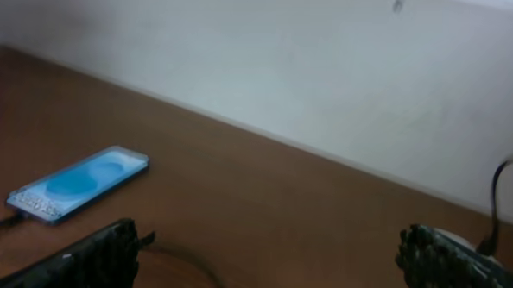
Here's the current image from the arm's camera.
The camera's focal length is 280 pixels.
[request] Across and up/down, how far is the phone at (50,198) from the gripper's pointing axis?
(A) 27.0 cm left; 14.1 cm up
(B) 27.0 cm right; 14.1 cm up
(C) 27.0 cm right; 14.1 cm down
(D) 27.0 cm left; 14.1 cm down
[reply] D
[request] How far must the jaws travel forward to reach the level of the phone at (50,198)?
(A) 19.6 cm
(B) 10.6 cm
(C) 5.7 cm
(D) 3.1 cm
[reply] A
